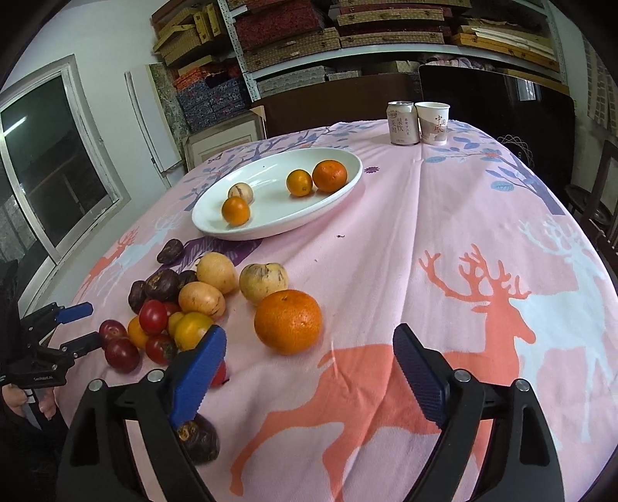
Can you tell me whether the surface at [173, 211] or the surface at [128, 200] is closer to the camera? Answer: Measured from the camera, the closer of the surface at [173, 211] and the surface at [128, 200] is the surface at [173, 211].
Report the depth value at the surface at [214, 93]. (in cm) A rough figure will do. Answer: The surface at [214, 93] has a depth from the camera of 118 cm.
Does the camera see the surface at [172, 259] from a shorter distance than the surface at [458, 317]? (Y/N) Answer: N
How far does the surface at [472, 250] lie from the point of view of this shot, in cm? A rough figure will do. Answer: The distance between the lens and the surface at [472, 250] is 18 cm.
Measure the surface at [173, 211] to the surface at [458, 317], straight line. (in cm) A rough figure will do. Answer: The direct distance between the surface at [173, 211] and the surface at [458, 317] works out to 52 cm.
So how far away from us is the surface at [326, 279] in this picture, in cm? A rough figure will do. Answer: The z-distance from the camera to the surface at [326, 279] is 21 cm.
